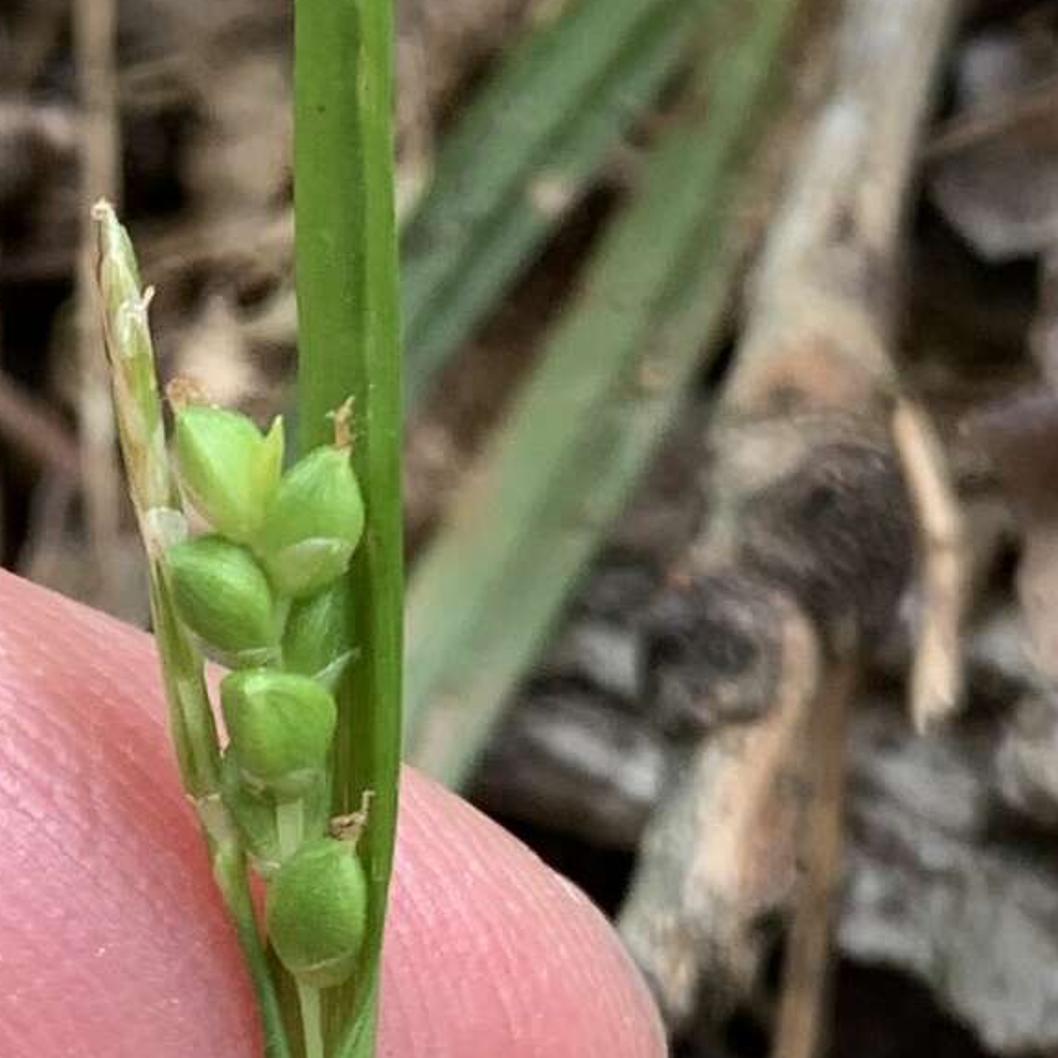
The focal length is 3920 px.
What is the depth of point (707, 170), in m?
0.123
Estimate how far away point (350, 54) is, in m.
0.068
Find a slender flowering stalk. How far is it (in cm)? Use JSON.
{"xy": [267, 812], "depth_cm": 7.4}
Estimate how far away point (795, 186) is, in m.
0.124
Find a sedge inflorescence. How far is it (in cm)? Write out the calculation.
Location: (275, 668)
Edges: (236, 411), (319, 985)
Size in the image = √((319 - 236)² + (985 - 411)²) = 580 px
Real size ≈ 1.1 cm
Depth = focal length × real size / size in the image = 3920 × 1.1 / 580 = 7.4 cm
